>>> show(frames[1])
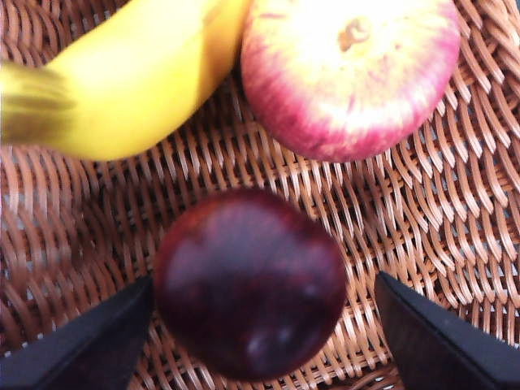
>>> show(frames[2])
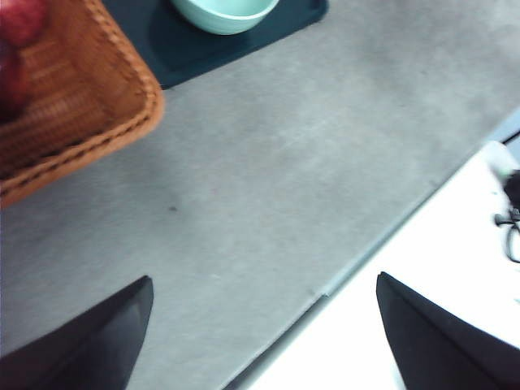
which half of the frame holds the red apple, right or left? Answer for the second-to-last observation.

Right

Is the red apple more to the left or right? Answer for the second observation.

Left

